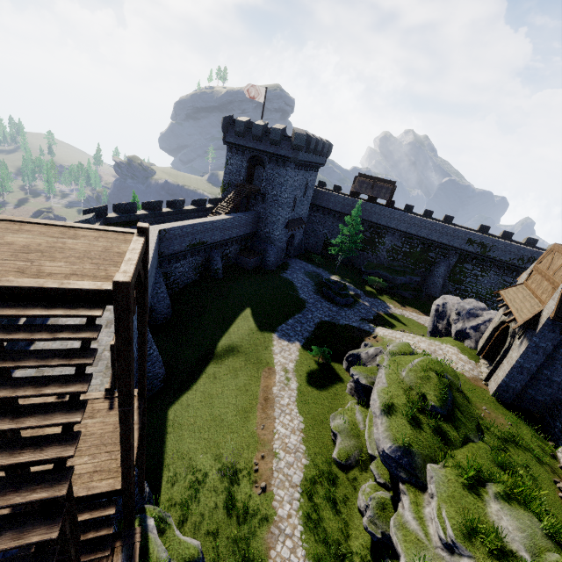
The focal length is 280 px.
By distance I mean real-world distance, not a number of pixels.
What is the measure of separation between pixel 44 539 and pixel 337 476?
49.6ft

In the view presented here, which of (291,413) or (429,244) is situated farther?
(429,244)

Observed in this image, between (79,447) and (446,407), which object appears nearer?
(79,447)

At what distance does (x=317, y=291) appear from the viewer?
3500 cm

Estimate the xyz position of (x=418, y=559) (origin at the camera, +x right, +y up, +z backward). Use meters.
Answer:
(4.64, -9.42, -9.49)

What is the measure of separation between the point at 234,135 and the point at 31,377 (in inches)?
1468

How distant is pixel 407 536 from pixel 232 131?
39.4 m

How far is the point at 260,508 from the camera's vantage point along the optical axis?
42.9 feet

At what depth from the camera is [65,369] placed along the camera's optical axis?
35.3 ft

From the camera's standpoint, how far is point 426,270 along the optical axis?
4344 centimetres

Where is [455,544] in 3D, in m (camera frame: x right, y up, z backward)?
(5.81, -8.80, -9.37)

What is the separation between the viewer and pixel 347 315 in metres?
29.8

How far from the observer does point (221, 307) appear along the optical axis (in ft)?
92.0

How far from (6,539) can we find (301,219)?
138 ft

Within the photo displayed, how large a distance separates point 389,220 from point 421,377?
3271 centimetres

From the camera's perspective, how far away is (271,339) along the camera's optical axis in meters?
24.5

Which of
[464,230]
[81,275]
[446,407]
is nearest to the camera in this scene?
[81,275]

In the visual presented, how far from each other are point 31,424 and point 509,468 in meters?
16.6

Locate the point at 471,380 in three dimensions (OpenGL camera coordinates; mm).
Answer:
(12553, -6551, -18469)

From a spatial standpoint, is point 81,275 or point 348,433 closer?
point 81,275

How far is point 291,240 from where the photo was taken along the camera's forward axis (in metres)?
43.8

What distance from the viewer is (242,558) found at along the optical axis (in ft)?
38.4

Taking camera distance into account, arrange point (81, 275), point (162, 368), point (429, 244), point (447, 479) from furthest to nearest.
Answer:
point (429, 244)
point (162, 368)
point (447, 479)
point (81, 275)
